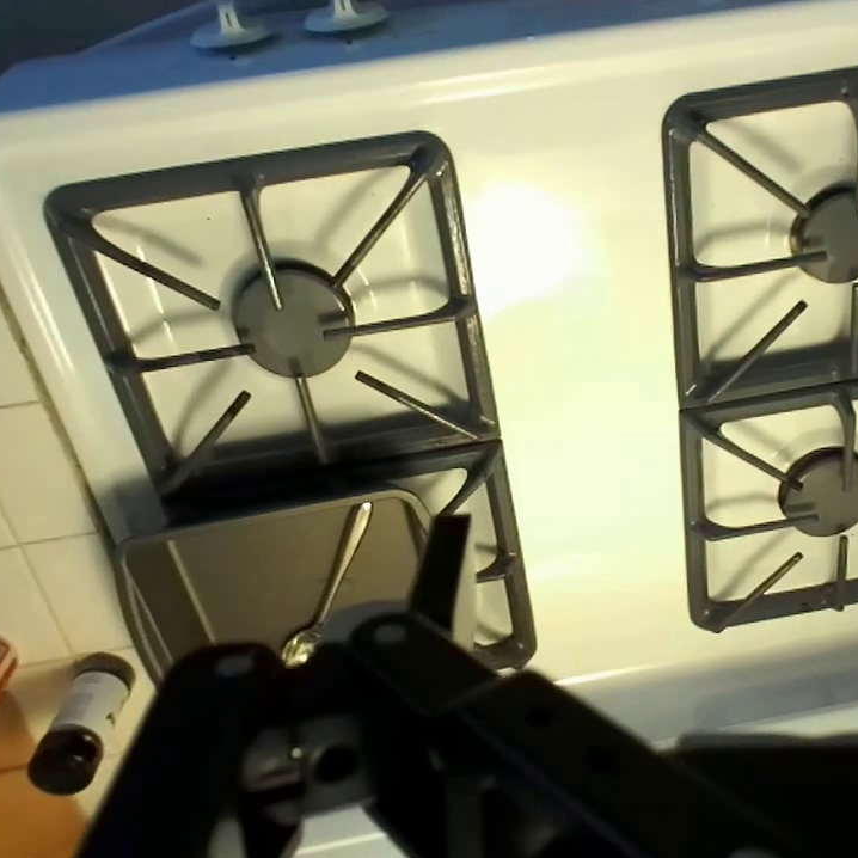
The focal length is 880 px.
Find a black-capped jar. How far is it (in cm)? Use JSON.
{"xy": [85, 722], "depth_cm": 65.7}
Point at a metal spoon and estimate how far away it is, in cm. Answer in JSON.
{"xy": [344, 562], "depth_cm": 69.1}
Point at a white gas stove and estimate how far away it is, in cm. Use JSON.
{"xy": [592, 502], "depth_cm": 73.4}
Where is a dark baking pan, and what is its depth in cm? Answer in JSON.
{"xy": [238, 574], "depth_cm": 68.2}
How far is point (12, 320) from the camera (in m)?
0.588
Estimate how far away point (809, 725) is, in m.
0.756
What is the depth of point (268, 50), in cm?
57.9
